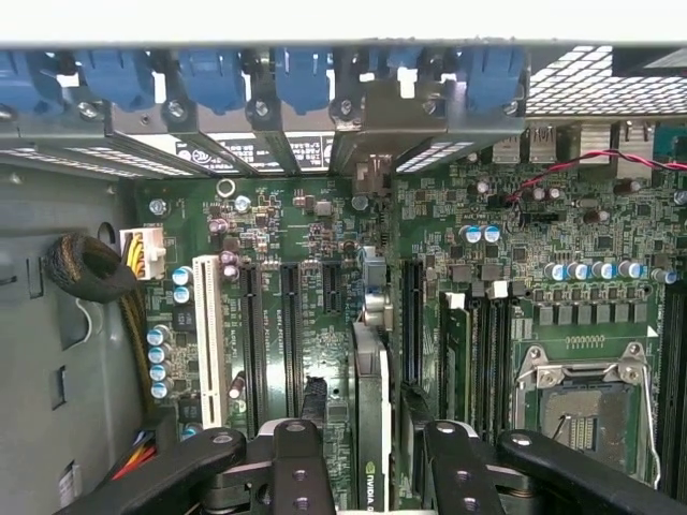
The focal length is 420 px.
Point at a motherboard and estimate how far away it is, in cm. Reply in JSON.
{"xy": [370, 317], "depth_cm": 15.7}
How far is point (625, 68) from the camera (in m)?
0.085
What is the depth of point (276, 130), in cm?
10.4
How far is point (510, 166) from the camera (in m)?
0.212
